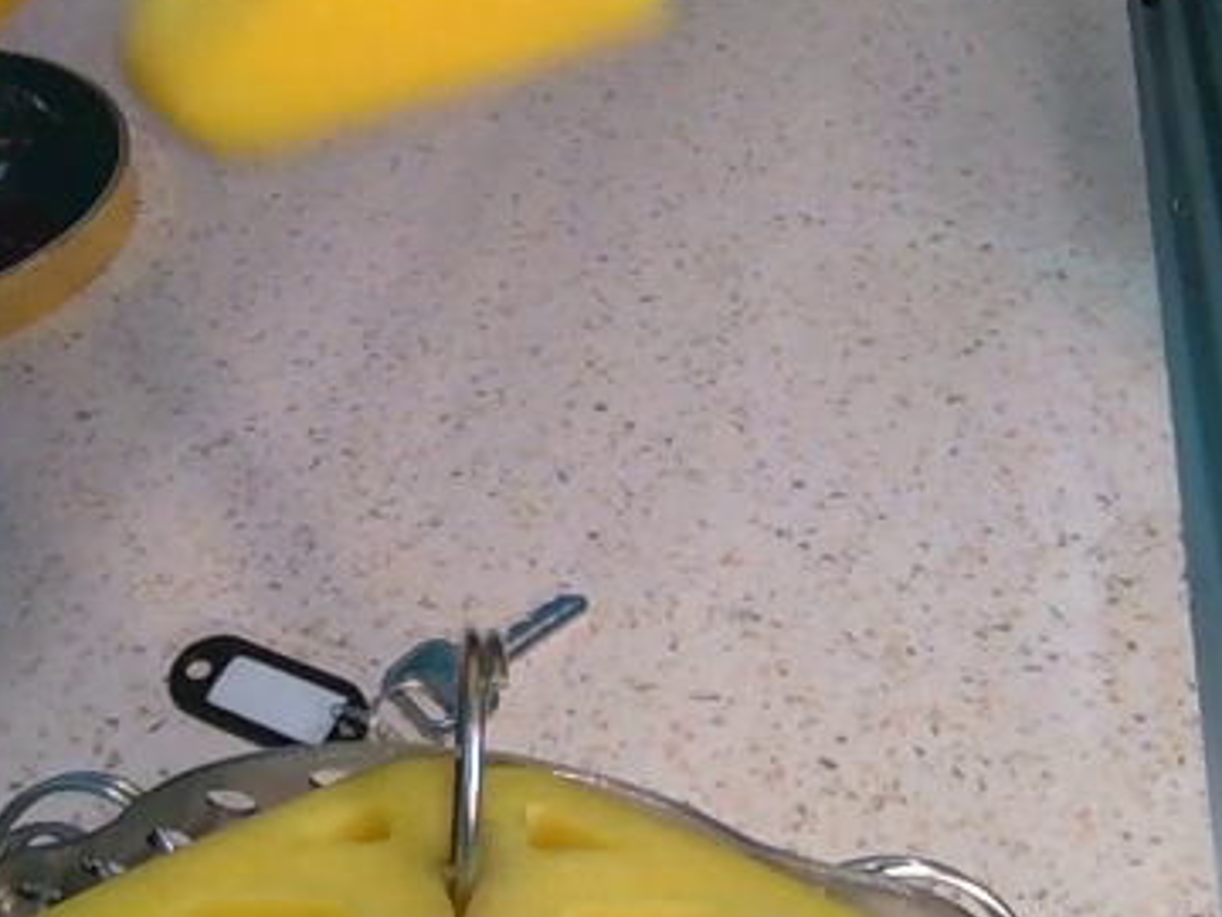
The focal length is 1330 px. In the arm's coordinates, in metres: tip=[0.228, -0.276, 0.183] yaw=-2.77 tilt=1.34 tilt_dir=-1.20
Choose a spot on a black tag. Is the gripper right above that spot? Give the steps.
Black tag: pixel (266, 694)
Spot straight below the gripper: below the picture
Gap right in the picture ~ -0.046 m
Gap up in the picture ~ 0.130 m
Picture right, in the arm's axes = (cos(yaw), sin(yaw)) = (cos(-2.77), sin(-2.77)) = (-0.932, -0.363)
Picture up, in the arm's axes = (-sin(yaw), cos(yaw)) = (0.363, -0.932)
Move = gap right * picture right + gap up * picture up = -0.046 * (-0.932, -0.363) + 0.130 * (0.363, -0.932) = (0.090, -0.104) m
Target = tip + move = (0.228, -0.276) + (0.090, -0.104) = (0.318, -0.380) m
Distance to move = sqrt(0.090**2 + (-0.104)**2) = 0.138 m
Lined up (within 0.02 m)? 0.138 >= 0.02, so no
